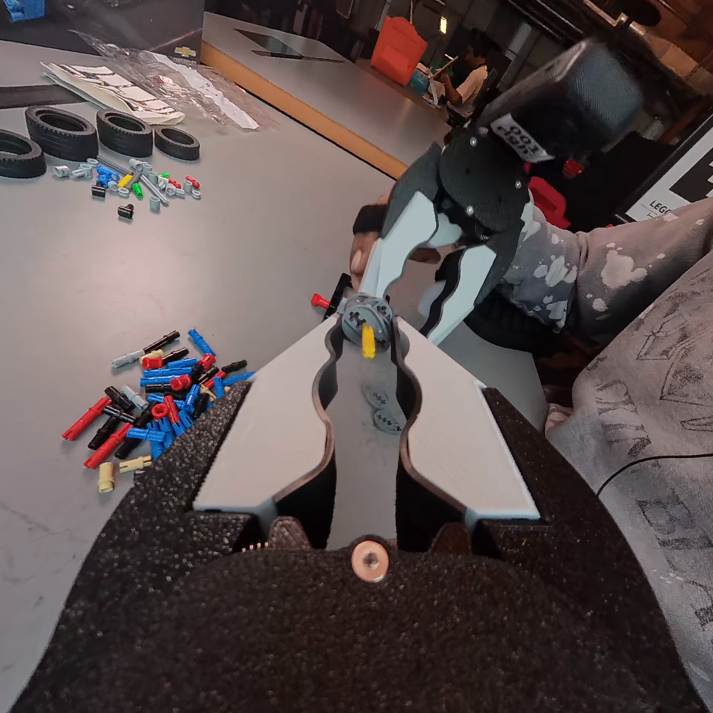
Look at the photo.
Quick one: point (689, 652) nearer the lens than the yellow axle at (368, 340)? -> no
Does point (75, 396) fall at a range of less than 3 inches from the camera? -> no
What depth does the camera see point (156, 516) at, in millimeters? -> 63 millimeters
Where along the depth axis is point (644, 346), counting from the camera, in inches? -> 10.8 inches
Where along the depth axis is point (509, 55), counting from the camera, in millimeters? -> 4554 millimeters
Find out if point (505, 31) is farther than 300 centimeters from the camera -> yes
